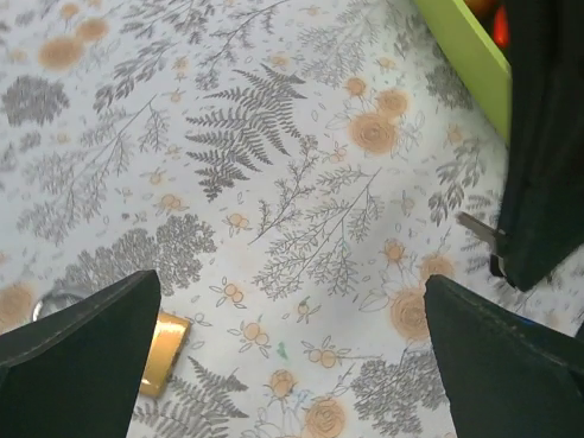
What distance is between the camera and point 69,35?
466 mm

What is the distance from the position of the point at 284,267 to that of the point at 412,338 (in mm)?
114

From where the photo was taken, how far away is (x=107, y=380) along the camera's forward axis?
4.37 inches

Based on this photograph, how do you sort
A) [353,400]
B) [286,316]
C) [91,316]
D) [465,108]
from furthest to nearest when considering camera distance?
[465,108] → [286,316] → [353,400] → [91,316]

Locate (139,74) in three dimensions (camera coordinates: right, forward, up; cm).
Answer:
(-14.7, 44.9, 13.9)

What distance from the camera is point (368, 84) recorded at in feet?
1.504

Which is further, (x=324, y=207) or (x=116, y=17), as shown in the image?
(x=116, y=17)

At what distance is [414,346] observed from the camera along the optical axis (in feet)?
1.157

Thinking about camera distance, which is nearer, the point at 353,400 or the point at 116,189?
the point at 353,400

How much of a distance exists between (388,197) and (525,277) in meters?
0.236

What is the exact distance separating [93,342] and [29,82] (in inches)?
16.66

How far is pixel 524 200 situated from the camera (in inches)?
6.71

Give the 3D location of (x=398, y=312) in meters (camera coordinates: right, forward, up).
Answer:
(0.083, 0.363, -0.074)

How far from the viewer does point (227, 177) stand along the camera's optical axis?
16.00 inches

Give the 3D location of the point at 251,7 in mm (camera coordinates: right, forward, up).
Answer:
(-43, 494, 223)

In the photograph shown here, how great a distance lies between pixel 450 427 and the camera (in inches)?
12.96

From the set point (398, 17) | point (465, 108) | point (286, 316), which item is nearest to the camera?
point (286, 316)

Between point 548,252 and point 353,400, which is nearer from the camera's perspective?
point 548,252

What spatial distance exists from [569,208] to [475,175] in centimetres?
26.5

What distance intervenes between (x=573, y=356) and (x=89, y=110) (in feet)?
1.436

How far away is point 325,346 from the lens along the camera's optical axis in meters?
0.349

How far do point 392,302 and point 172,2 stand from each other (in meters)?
0.378

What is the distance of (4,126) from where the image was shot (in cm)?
41.7
